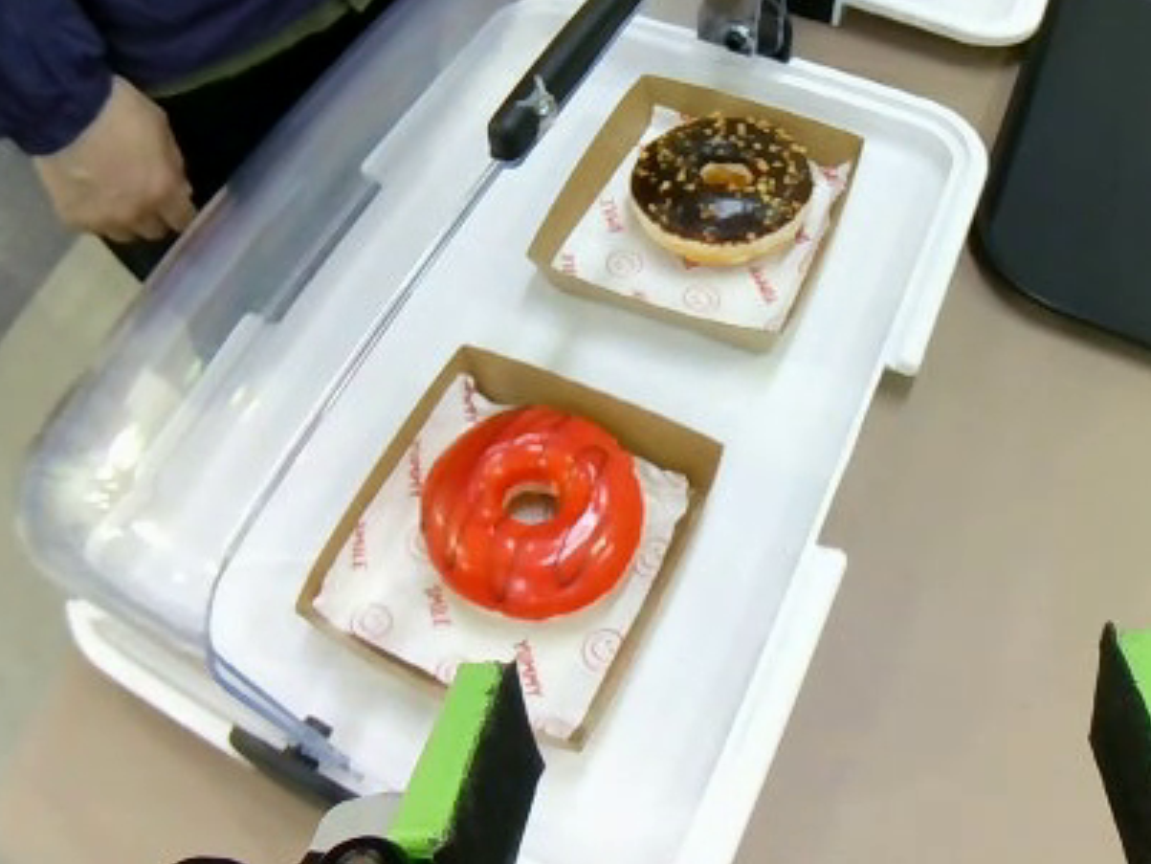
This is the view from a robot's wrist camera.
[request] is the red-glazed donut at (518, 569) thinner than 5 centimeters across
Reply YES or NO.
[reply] NO.
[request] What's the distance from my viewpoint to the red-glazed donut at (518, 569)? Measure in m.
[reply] Roughly 0.394 meters.
